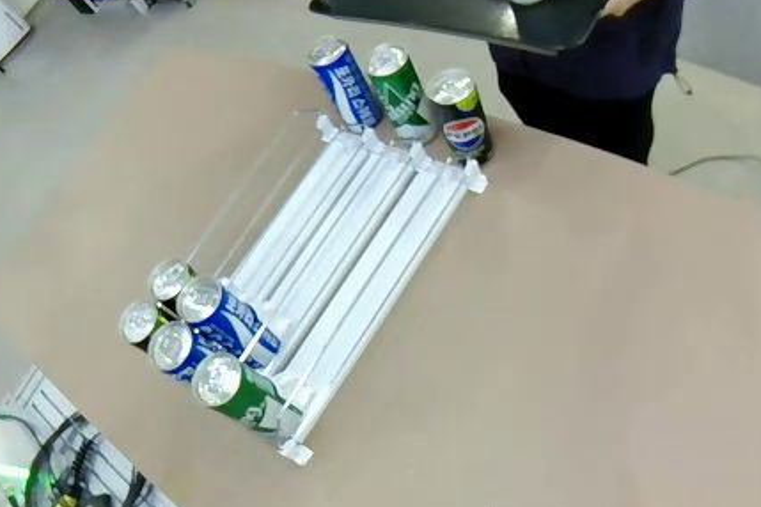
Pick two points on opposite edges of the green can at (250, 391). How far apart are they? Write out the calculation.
Actual size ~ 4.7 cm
Opposite edges: (236, 419), (259, 375)
Size in the image = sqrt((259 - 236)**2 + (419 - 375)**2) = 50 px
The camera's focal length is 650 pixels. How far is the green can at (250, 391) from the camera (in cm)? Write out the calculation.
Distance = focal length * actual size / size in the image = 650 * 4.7 / 50 = 61.1 cm
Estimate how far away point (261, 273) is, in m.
0.783
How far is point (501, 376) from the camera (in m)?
0.615
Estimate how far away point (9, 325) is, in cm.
97.7
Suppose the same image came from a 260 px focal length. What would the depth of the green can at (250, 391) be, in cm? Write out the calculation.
Distance = focal length * actual size / size in the image = 260 * 4.7 / 50 = 24.4 cm
